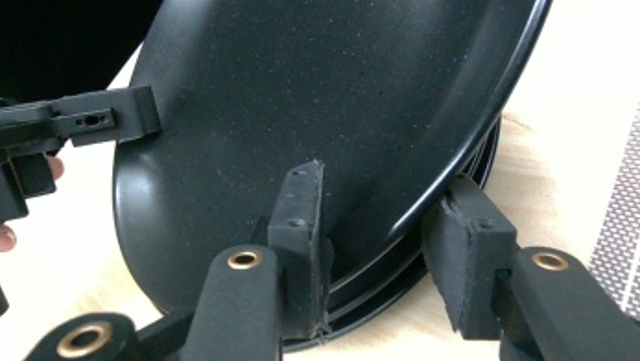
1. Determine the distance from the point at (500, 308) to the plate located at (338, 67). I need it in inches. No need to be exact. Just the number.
5
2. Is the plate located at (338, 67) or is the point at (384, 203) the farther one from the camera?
plate located at (338, 67)
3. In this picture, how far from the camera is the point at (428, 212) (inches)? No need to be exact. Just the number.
4
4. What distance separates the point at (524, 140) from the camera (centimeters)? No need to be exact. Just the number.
17
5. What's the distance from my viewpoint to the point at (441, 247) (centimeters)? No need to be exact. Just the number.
8
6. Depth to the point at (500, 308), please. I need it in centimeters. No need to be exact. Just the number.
7
